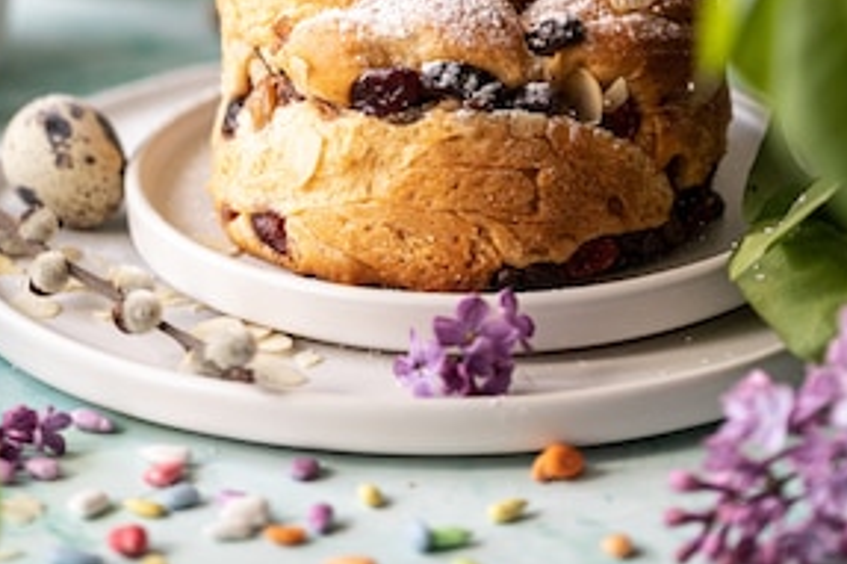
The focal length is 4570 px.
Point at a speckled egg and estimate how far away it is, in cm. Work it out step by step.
Pixel: (66, 160)
Edge pixels: (22, 107), (113, 214)
Apparent size = √((113 − 22)² + (214 − 107)²) = 140 px
Actual size ≈ 3.5 cm
Depth = focal length × actual size ÷ apparent size = 4570 × 3.5 ÷ 140 = 114.2 cm
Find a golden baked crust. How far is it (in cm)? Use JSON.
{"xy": [455, 54], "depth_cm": 105.6}
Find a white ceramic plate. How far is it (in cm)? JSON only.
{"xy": [337, 370], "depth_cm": 106.0}
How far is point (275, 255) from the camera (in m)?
1.082
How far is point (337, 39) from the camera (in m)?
1.059
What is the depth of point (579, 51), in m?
1.068
